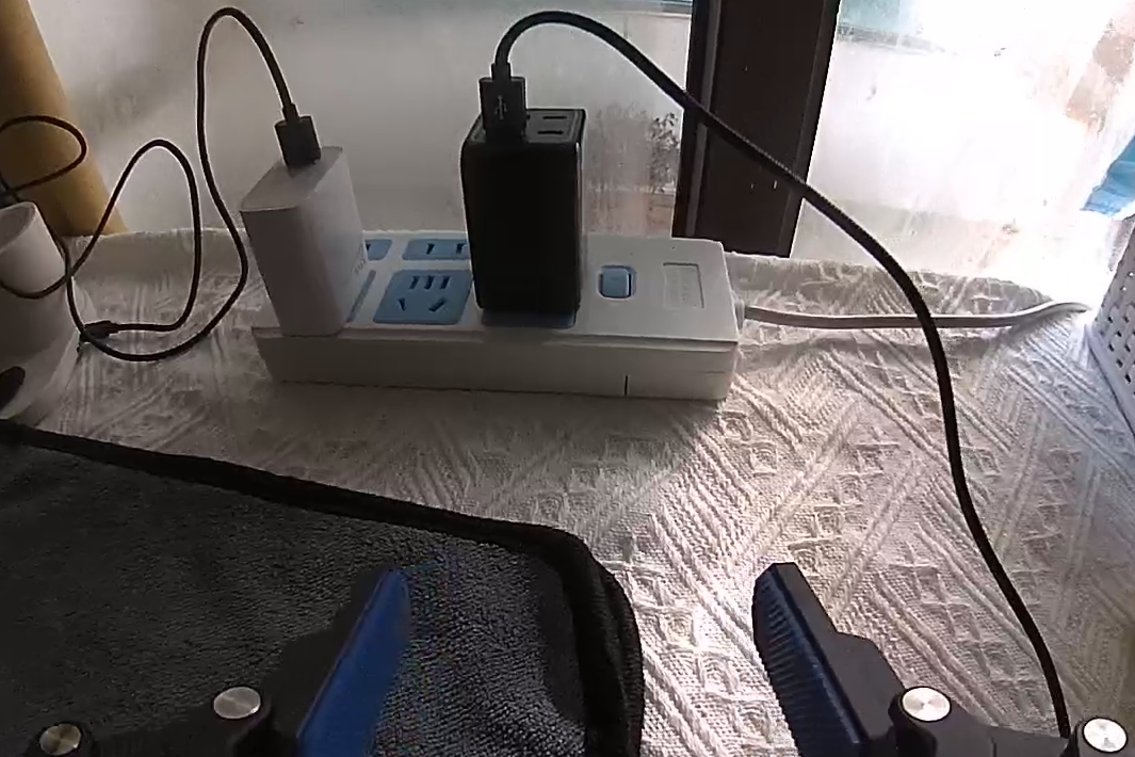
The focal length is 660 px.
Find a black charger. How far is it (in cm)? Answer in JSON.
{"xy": [521, 157], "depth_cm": 19.1}
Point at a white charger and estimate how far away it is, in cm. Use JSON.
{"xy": [302, 214], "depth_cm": 19.5}
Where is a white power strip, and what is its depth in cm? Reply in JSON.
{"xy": [657, 316], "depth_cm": 23.6}
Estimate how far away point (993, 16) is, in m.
0.28
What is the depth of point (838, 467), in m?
0.22
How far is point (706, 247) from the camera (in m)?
0.27
